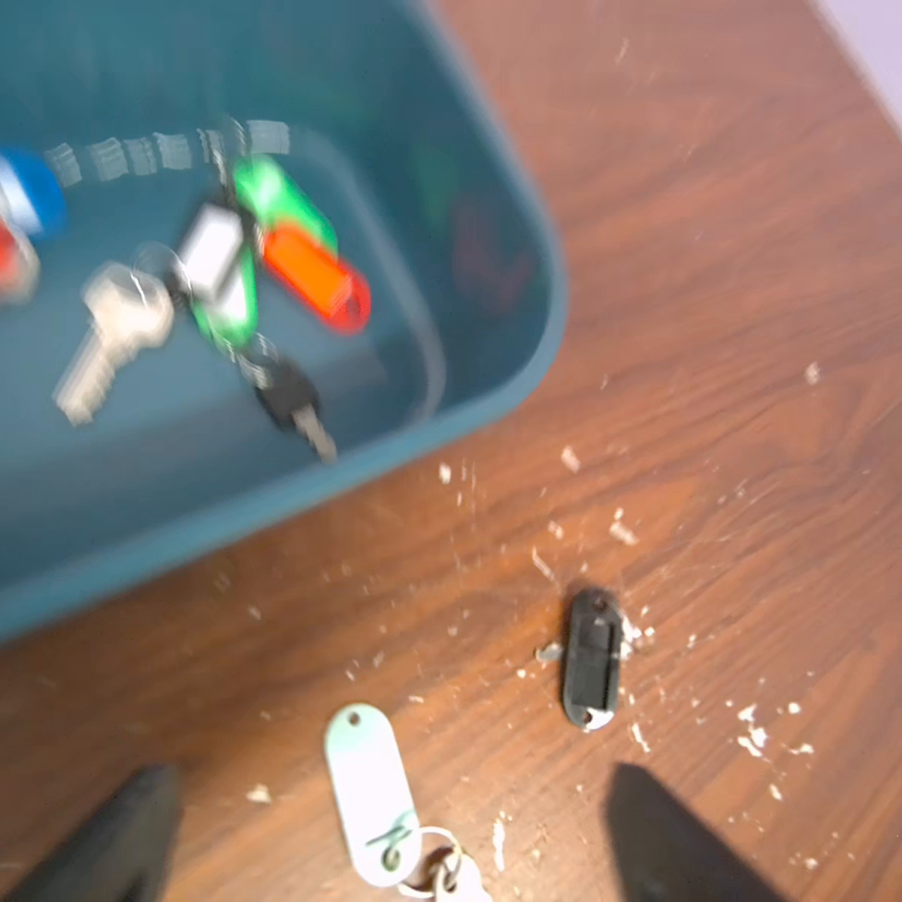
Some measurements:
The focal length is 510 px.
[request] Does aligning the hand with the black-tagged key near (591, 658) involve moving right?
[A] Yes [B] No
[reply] A
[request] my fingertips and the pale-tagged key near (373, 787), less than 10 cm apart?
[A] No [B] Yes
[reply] B
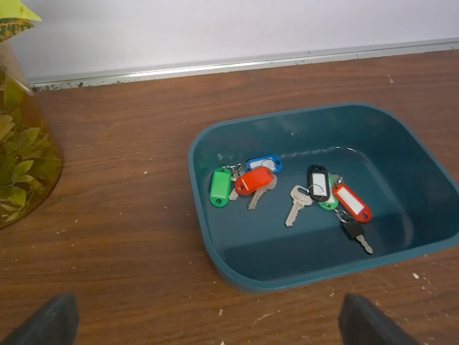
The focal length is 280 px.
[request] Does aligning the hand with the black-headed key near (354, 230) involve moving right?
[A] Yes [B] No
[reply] A
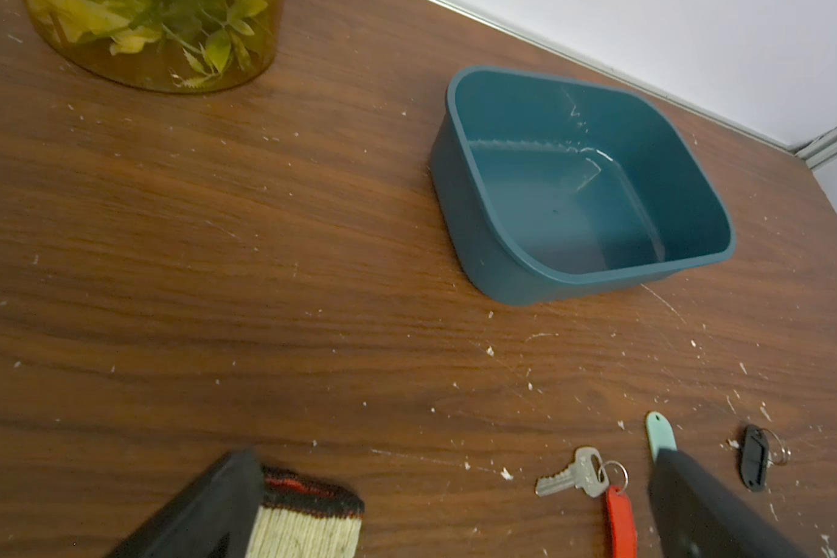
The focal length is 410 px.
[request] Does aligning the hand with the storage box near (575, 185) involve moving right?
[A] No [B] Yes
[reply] B
